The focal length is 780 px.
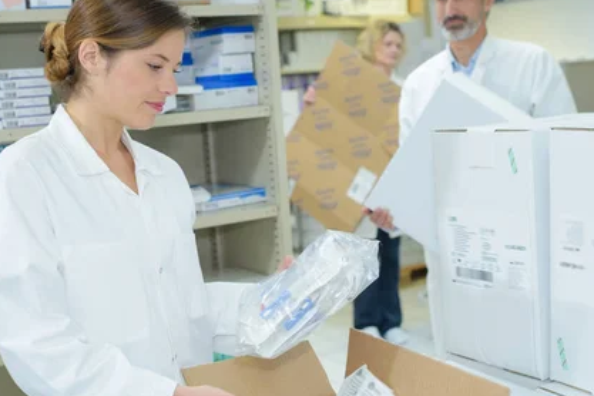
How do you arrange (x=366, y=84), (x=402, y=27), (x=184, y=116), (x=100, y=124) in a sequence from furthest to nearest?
(x=402, y=27) > (x=366, y=84) > (x=184, y=116) > (x=100, y=124)

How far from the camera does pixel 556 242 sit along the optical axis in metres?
1.27

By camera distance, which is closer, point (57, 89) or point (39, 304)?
point (39, 304)

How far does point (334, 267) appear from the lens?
1.24 metres

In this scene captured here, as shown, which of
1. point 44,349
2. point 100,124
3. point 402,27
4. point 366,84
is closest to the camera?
point 44,349

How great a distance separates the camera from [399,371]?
122 centimetres

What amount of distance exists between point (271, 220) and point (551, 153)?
165cm

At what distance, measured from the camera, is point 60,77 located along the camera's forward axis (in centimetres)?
147

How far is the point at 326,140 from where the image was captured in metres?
3.70

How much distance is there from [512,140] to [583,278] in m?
0.25

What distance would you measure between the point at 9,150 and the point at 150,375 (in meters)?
0.47

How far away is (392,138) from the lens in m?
3.73

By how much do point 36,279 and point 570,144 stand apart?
878 millimetres

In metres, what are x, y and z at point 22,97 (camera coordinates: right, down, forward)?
(-0.83, -0.30, 2.36)

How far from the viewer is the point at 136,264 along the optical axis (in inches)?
55.9

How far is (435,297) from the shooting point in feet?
8.62

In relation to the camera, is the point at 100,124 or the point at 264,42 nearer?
the point at 100,124

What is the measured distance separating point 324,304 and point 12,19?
4.94 feet

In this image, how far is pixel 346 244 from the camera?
1277 millimetres

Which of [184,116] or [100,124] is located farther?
[184,116]

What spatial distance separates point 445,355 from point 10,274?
85 centimetres

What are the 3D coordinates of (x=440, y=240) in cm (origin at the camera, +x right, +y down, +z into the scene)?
(27, 8, 148)

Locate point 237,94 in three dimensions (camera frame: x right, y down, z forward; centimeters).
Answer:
(-21, -36, 270)
